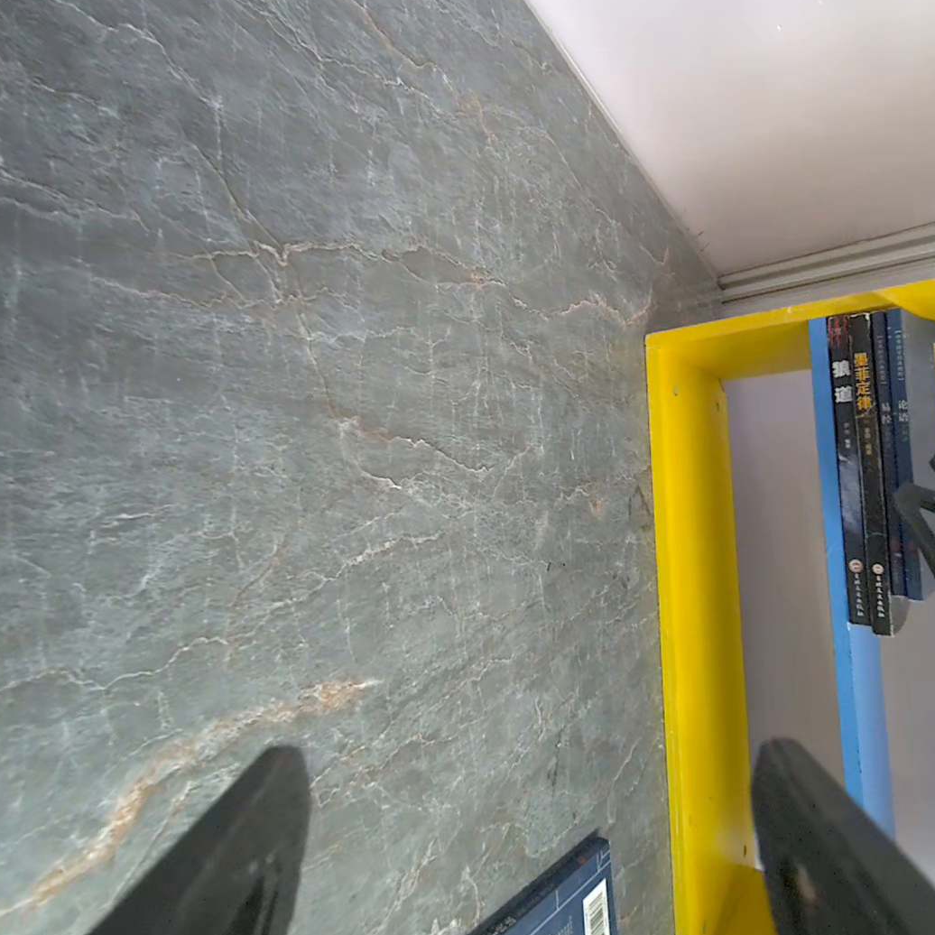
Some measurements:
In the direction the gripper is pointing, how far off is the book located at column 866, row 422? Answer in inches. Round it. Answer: roughly 13in
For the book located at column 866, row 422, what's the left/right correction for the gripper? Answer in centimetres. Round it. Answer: right 25cm
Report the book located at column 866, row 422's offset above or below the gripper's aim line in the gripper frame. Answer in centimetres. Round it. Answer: down 9cm
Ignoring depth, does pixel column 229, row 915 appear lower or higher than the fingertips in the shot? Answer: lower
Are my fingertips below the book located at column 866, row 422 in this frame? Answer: yes
